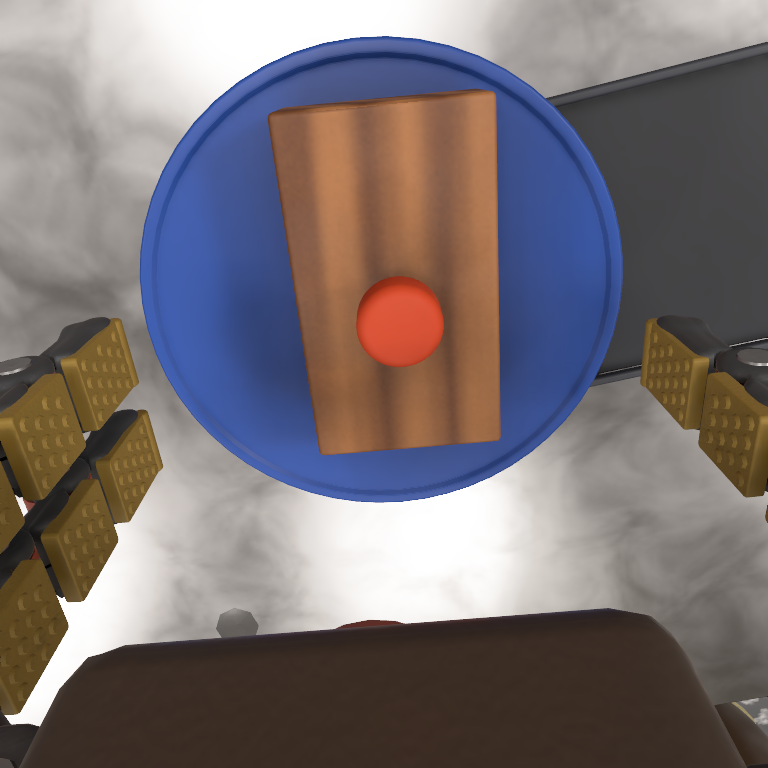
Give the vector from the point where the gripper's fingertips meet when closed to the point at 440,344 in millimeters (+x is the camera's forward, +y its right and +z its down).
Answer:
(74, 20, -12)

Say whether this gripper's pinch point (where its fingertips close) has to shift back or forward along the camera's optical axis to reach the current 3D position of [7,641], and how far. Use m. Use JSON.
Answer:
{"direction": "back", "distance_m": 0.059}

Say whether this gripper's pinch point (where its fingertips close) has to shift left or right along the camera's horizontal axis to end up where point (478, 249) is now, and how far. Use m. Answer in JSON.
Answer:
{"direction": "right", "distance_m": 0.031}

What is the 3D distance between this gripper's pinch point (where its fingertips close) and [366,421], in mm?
90

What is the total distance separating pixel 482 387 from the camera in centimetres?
25.1

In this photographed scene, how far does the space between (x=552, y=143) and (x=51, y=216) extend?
26.1cm

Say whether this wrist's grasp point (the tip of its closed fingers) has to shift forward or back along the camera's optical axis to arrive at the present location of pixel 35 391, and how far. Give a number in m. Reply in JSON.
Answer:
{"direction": "back", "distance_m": 0.044}

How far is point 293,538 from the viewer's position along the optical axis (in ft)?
1.452

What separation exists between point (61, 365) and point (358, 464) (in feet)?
0.617

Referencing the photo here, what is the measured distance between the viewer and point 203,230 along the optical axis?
26.4cm

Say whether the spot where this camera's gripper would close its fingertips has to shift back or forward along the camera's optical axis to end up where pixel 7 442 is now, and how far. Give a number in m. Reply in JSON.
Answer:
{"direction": "back", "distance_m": 0.052}

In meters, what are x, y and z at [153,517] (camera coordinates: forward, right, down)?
(0.434, -0.154, 0.089)

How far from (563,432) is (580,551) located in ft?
0.322

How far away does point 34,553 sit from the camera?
0.126 meters

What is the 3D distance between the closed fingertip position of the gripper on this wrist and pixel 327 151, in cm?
8.8

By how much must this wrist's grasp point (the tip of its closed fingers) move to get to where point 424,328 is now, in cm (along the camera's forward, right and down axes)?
(3.5, 1.1, -1.5)

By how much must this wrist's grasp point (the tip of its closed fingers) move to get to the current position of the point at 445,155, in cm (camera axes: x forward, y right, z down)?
(4.5, 1.9, -7.3)

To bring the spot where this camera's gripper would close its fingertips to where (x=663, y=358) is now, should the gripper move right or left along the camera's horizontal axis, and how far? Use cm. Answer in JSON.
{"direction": "right", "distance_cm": 6.5}

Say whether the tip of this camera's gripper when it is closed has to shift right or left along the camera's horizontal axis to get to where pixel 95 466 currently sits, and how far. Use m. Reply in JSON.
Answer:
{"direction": "left", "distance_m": 0.069}

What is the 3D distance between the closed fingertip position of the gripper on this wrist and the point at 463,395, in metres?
0.089
